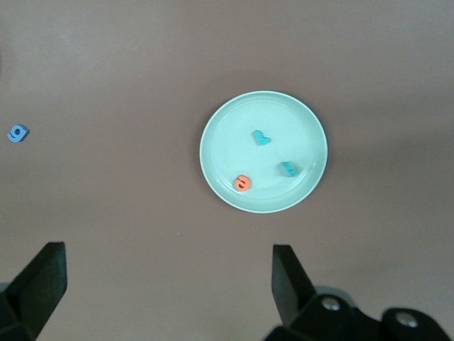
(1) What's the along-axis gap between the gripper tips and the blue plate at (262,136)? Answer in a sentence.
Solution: The approach depth from the fingertips to the blue plate at (262,136) is about 40.2 centimetres.
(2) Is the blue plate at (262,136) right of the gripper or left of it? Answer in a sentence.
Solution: Measured against the claw, the blue plate at (262,136) lies right.
